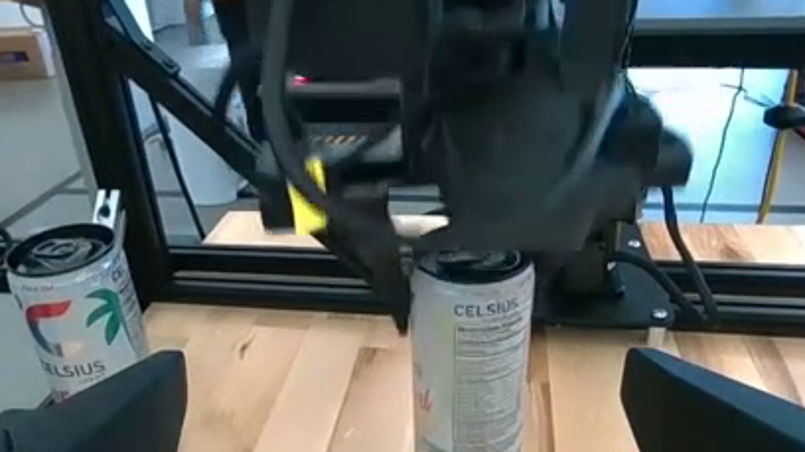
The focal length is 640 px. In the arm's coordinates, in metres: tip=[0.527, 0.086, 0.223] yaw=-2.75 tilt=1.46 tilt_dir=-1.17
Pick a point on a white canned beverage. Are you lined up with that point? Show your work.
White canned beverage: pixel (472, 287)
Where the gripper would land, going straight down: below the picture
Offset right in the picture ≈ 0.035 m
Offset up in the picture ≈ 0.140 m
Picture right, in the arm's axes = (cos(yaw), sin(yaw)) = (cos(-2.75), sin(-2.75)) = (-0.924, -0.382)
Picture up, in the arm's axes = (-sin(yaw), cos(yaw)) = (0.382, -0.924)
Move = offset right × picture right + offset up × picture up = 0.035 × (-0.924, -0.382) + 0.140 × (0.382, -0.924) = (0.021, -0.143) m
Target = tip + move = (0.527, 0.086) + (0.021, -0.143) = (0.548, -0.057) m
Length of the move = √(0.021² + (-0.143)²) = 0.145 m
Lined up (within 0.02 m)? 0.145 ≥ 0.02, so no
